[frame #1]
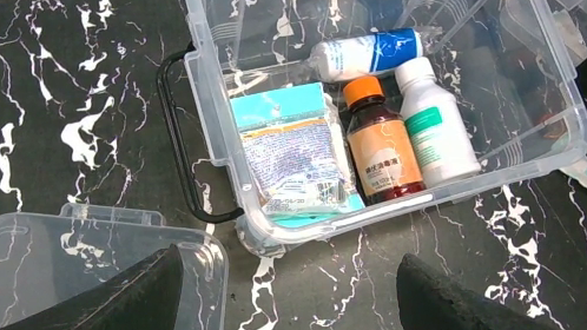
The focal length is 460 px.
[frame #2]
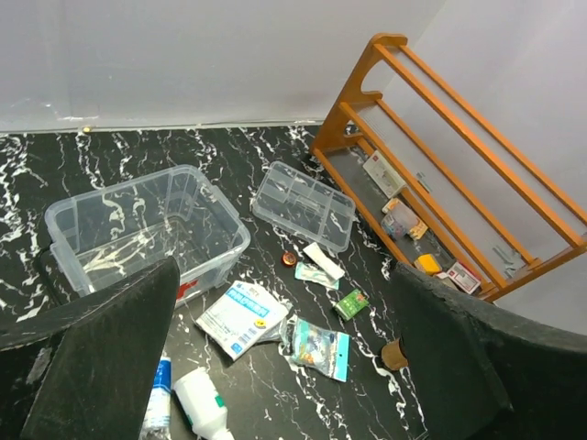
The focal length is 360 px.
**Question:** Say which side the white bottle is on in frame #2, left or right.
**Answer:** Left

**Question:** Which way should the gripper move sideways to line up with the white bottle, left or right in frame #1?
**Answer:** Right

